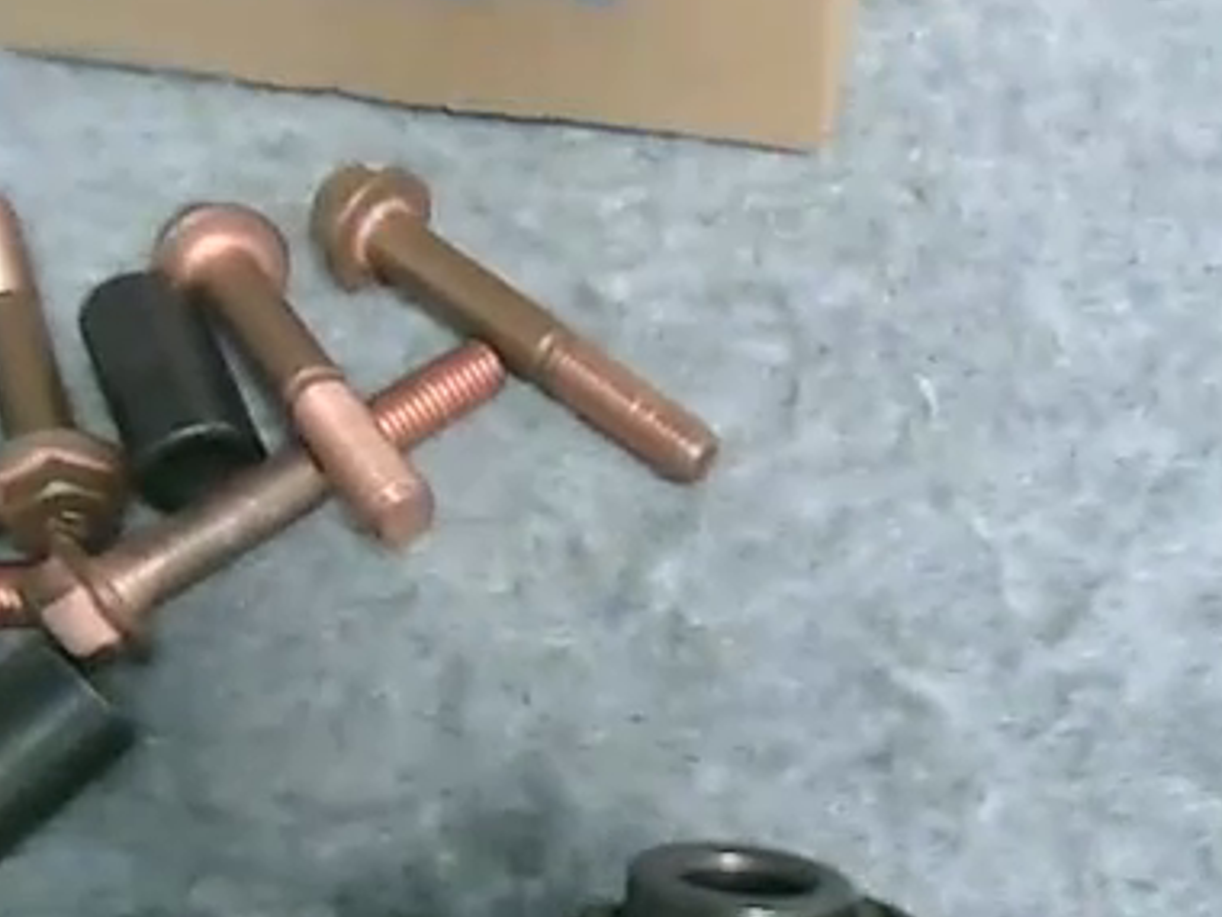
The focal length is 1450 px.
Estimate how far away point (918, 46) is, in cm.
26.6
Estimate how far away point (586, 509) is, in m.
0.212
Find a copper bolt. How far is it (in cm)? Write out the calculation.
Location: (371, 210)
Opposite edges: (325, 184), (667, 478)
Apparent size = sqrt((667 - 325)^2 + (478 - 184)^2) = 451 px
Actual size ≈ 7.2 cm
Distance from the camera = focal length * actual size / apparent size = 1450 * 7.2 / 451 = 23.1 cm
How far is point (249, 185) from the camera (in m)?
0.244
